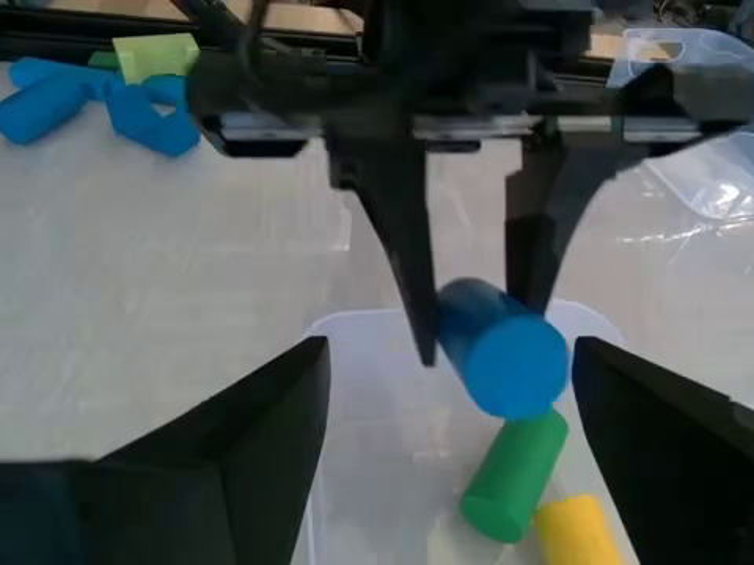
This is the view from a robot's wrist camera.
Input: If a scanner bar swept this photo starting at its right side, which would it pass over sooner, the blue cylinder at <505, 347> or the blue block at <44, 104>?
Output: The blue cylinder
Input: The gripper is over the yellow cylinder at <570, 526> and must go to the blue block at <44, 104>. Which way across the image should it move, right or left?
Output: Left
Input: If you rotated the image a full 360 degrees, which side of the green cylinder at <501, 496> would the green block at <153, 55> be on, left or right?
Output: Left
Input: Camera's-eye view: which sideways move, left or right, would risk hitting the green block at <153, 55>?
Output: Left
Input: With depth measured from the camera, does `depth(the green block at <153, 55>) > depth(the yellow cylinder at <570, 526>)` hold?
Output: Yes
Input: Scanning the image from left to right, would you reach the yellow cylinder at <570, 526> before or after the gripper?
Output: After
